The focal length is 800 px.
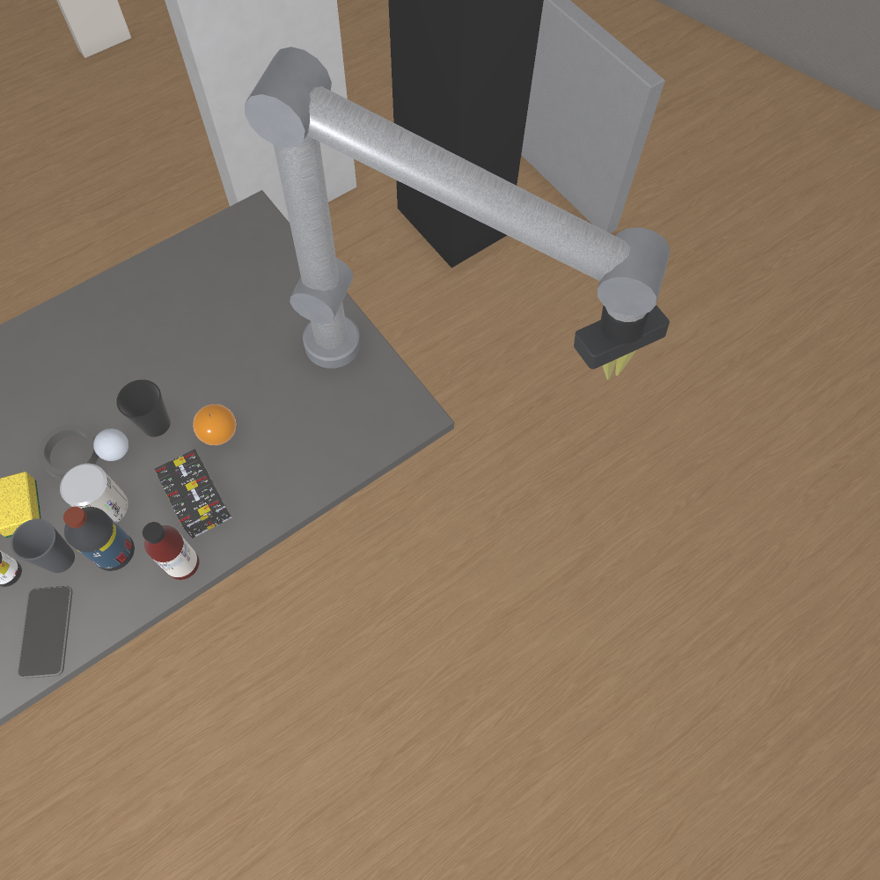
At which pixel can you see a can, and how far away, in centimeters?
[93,490], 127.8 centimeters

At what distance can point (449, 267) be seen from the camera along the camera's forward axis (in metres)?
2.68

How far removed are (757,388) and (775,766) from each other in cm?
110.3

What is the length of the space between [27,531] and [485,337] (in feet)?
5.21

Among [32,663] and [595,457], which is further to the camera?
[595,457]

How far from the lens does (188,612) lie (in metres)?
2.17

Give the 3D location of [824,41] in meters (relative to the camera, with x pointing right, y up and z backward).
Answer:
(1.424, 1.476, -2.975)

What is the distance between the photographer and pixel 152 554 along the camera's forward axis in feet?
4.01

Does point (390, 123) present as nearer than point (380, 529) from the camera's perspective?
Yes

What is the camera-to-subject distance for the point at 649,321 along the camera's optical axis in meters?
1.20

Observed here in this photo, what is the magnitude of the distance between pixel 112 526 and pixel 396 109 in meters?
1.63

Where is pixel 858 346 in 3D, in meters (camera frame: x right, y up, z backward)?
(1.342, 0.301, -2.575)

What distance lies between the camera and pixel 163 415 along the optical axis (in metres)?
1.40

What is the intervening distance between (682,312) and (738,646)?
3.524 feet

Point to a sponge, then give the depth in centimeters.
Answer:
(18, 502), 134.1 centimeters

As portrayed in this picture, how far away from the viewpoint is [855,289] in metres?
2.67

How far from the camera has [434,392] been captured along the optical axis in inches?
97.39

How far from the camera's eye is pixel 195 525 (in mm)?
1329

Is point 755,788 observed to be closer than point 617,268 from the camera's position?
No
